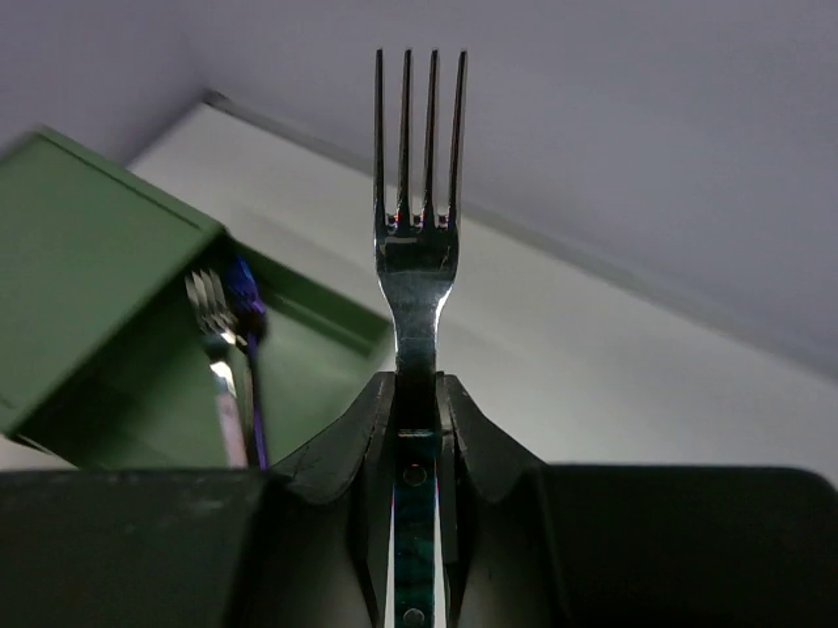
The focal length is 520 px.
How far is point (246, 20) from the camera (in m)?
0.641
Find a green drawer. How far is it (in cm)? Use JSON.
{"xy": [140, 411], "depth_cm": 38.7}
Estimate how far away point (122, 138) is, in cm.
68.4
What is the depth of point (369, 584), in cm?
7.5
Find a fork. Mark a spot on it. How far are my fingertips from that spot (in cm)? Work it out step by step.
Where the fingertips would meet: pixel (414, 384), depth ~ 14.9 cm
Fork: pixel (204, 291), depth ~ 39.1 cm
Forward = object depth - fingertip depth = 39.1 - 14.9 = 24.2 cm
Right of the fingertips ~ -15.9 cm
Down from the fingertips ~ -3.7 cm
Straight-line distance = sqrt(forward**2 + right**2 + down**2) = sqrt(24.2**2 + (-15.9)**2 + (-3.7)**2) = 29.2 cm
